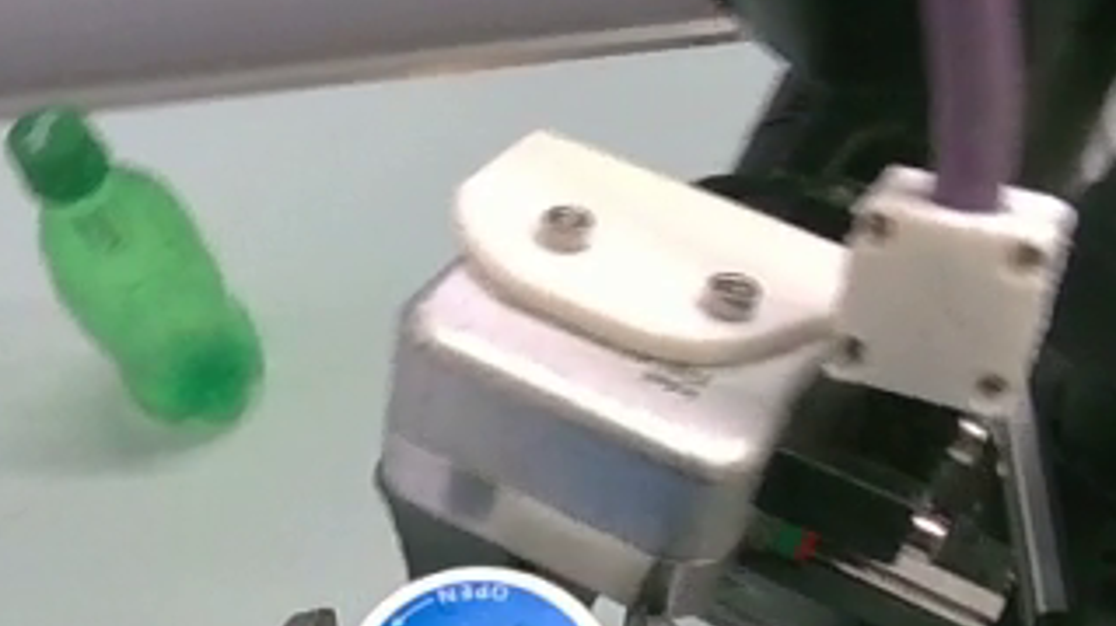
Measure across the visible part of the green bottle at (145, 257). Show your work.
Physical size ≈ 5.9 cm
Edge pixels: (64, 307), (196, 227)
Size in the image = √((196 - 64)² + (307 - 227)²) = 154 px
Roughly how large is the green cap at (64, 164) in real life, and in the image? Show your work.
Physical size ≈ 3.1 cm
Edge pixels: (34, 114), (83, 195)
Size in the image = √((83 - 34)² + (195 - 114)²) = 95 px
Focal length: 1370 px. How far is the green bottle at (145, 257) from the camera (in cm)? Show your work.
Depth = focal length · physical size / size in the image = 1370 · 5.9 / 154 = 52.5 cm
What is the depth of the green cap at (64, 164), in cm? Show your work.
Depth = focal length · physical size / size in the image = 1370 · 3.1 / 95 = 44.7 cm
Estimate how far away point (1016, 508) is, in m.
0.52
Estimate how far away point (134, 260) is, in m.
0.52
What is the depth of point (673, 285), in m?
0.14
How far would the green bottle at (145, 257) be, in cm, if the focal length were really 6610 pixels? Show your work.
Depth = focal length · physical size / size in the image = 6610 · 5.9 / 154 = 253.2 cm
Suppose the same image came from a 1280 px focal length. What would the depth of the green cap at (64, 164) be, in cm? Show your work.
Depth = focal length · physical size / size in the image = 1280 · 3.1 / 95 = 41.8 cm
